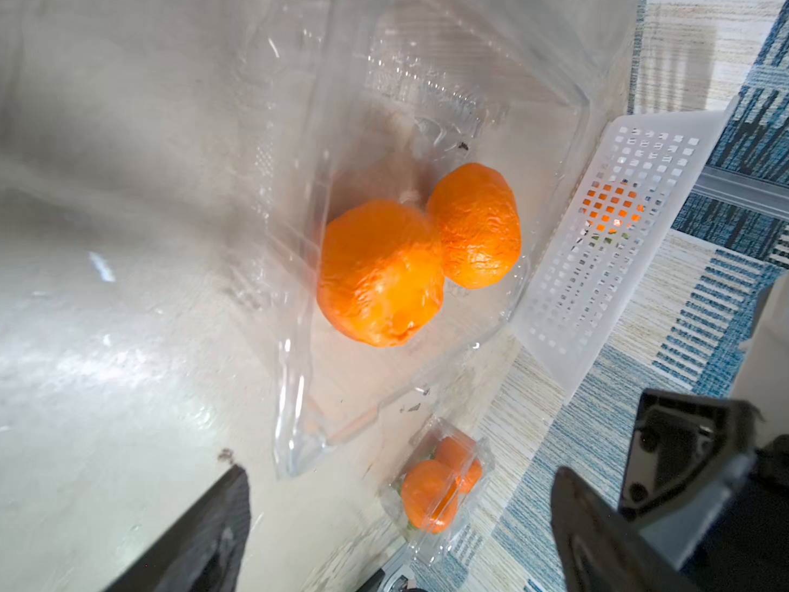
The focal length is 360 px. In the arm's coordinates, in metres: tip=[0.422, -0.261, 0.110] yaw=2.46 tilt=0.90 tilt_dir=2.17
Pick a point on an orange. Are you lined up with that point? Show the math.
Orange: pixel (471, 206)
Where the gripper would land if lowered vertically: (226, 318)
Gap right in the image ≈ 0.096 m
Gap up in the image ≈ 0.020 m
Image right, in the arm's axes = (cos(yaw), sin(yaw)) = (cos(2.46), sin(2.46)) = (-0.777, 0.630)
Image up, in the arm's axes = (-sin(yaw), cos(yaw)) = (-0.630, -0.777)
Move = gap right × image right + gap up × image up = 0.096 × (-0.777, 0.630) + 0.020 × (-0.630, -0.777) = (-0.087, 0.045) m
New position = tip + move = (0.422, -0.261) + (-0.087, 0.045) = (0.335, -0.216) m
Distance to move = √((-0.087)² + 0.045²) = 0.098 m
Lined up (within 0.02 m)? 0.098 ≥ 0.02, so no
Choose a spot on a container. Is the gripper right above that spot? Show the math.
Container: pixel (443, 444)
Where the gripper would land if lowered vertically: (226, 318)
Gap right in the image ≈ 0.162 m
Gap up in the image ≈ -0.323 m
Image right, in the arm's axes = (cos(yaw), sin(yaw)) = (cos(2.46), sin(2.46)) = (-0.777, 0.630)
Image up, in the arm's axes = (-sin(yaw), cos(yaw)) = (-0.630, -0.777)
Move = gap right × image right + gap up × image up = 0.162 × (-0.777, 0.630) + (-0.323) × (-0.630, -0.777) = (0.078, 0.353) m
New position = tip + move = (0.422, -0.261) + (0.078, 0.353) = (0.500, 0.092) m
Distance to move = √(0.078² + 0.353²) = 0.362 m
Lined up (within 0.02 m)? 0.362 ≥ 0.02, so no
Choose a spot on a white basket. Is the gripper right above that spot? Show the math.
White basket: pixel (655, 149)
Where the gripper would land if lowered vertically: (226, 318)
Gap right in the image ≈ 0.434 m
Gap up in the image ≈ -0.051 m (measured parallel to the ground, though from here the point appears above the landing spot)
Image right, in the arm's axes = (cos(yaw), sin(yaw)) = (cos(2.46), sin(2.46)) = (-0.777, 0.630)
Image up, in the arm's axes = (-sin(yaw), cos(yaw)) = (-0.630, -0.777)
Move = gap right × image right + gap up × image up = 0.434 × (-0.777, 0.630) + (-0.051) × (-0.630, -0.777) = (-0.305, 0.313) m
New position = tip + move = (0.422, -0.261) + (-0.305, 0.313) = (0.117, 0.052) m
Distance to move = √((-0.305)² + 0.313²) = 0.437 m
Lined up (within 0.02 m)? 0.437 ≥ 0.02, so no
